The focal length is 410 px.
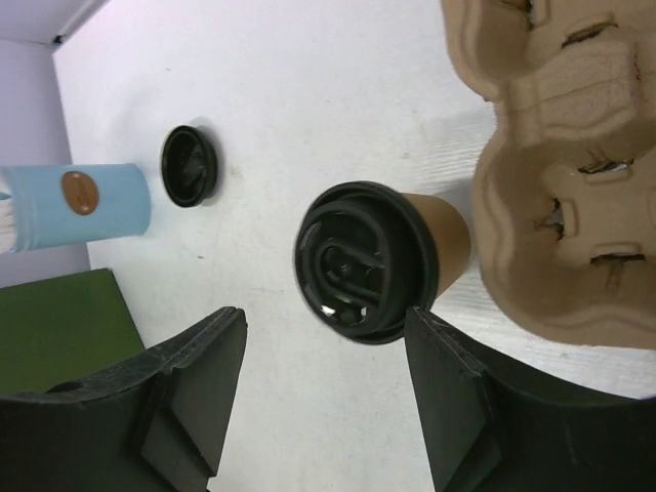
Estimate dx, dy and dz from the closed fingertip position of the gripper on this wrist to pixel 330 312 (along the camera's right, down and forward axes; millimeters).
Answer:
(5, 18, 72)

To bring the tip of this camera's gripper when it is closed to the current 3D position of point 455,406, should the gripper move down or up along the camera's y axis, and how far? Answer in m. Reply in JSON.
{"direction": "down", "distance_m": 0.018}

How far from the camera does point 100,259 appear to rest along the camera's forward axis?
719mm

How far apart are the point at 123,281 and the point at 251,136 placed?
0.41 meters

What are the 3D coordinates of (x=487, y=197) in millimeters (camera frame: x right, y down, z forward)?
(79, -23, 196)

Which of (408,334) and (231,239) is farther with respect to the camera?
(231,239)

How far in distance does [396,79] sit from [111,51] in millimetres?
482

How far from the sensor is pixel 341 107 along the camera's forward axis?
0.32 meters

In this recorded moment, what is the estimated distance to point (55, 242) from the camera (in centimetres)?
49.7

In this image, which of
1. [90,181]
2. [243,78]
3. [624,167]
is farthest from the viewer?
[90,181]

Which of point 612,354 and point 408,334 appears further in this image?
point 612,354

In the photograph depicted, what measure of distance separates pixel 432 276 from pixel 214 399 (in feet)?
0.39

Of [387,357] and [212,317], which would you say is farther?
[387,357]

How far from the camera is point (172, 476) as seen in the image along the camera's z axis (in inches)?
3.14

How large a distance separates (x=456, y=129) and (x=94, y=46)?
0.59 m

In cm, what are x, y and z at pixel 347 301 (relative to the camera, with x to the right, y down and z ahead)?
(1.2, 3.0, 21.2)

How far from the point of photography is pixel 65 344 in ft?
1.90

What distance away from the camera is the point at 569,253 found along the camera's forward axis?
0.692ft

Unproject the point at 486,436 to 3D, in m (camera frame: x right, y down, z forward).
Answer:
(0.029, 0.035, 0.073)

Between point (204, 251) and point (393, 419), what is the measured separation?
0.29 meters

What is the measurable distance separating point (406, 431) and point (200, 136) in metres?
0.34

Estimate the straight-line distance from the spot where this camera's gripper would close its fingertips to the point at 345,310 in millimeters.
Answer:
68

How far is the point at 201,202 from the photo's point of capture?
1.471 feet

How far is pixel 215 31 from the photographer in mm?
410

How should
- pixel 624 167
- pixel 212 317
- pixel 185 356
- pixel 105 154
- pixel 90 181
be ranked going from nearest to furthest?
pixel 185 356 < pixel 212 317 < pixel 624 167 < pixel 90 181 < pixel 105 154

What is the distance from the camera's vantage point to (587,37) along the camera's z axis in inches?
7.50

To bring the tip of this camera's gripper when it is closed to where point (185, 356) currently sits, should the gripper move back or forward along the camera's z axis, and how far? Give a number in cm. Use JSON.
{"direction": "back", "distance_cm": 5.9}
